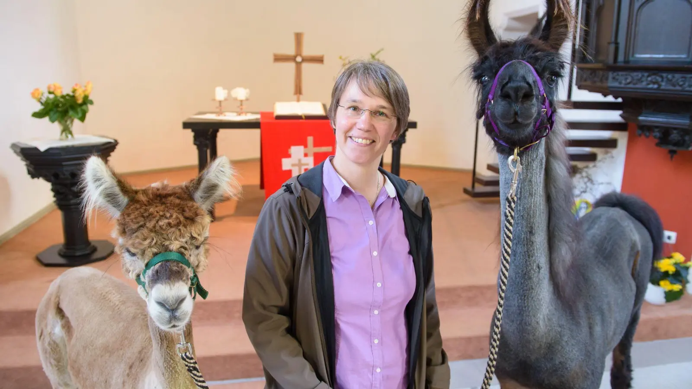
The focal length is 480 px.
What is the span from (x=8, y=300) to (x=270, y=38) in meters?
5.49

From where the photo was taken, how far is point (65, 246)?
372 centimetres

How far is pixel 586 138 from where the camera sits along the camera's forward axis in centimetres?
399

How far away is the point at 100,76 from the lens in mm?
6254

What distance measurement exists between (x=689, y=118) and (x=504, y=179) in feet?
7.02

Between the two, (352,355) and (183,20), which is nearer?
(352,355)

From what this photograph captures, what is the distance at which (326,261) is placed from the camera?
1261 mm

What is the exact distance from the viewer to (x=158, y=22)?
662cm

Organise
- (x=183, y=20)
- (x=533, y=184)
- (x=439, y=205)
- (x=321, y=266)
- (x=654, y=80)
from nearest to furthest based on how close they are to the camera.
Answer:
(x=321, y=266), (x=533, y=184), (x=654, y=80), (x=439, y=205), (x=183, y=20)

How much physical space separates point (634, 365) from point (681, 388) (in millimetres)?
270

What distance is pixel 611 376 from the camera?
2.67 metres

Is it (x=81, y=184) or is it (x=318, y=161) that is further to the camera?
(x=318, y=161)

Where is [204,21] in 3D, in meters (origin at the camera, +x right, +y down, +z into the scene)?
(-2.05, -2.51, 6.98)

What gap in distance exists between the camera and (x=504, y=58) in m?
1.54

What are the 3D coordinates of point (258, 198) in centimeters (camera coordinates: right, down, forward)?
(-101, 4, 557)

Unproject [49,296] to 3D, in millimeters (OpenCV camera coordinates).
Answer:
(-1269, 437, 2059)

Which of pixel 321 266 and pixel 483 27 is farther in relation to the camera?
pixel 483 27

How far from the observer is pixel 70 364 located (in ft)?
6.39

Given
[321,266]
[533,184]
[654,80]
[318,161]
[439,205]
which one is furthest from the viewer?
[439,205]

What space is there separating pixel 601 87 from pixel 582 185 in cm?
152

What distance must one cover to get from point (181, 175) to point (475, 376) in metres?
4.88

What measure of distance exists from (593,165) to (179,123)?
5.39 meters

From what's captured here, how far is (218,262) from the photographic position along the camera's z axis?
146 inches
